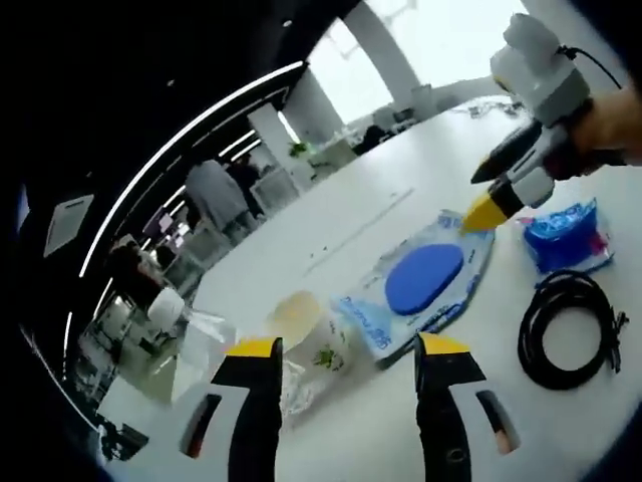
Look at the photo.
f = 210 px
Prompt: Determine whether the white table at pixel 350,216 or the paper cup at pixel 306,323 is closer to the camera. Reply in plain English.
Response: I'd say the paper cup.

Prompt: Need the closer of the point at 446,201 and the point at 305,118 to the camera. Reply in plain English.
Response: The point at 446,201 is closest.

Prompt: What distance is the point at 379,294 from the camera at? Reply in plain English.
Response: Somewhere near 9.6 inches.

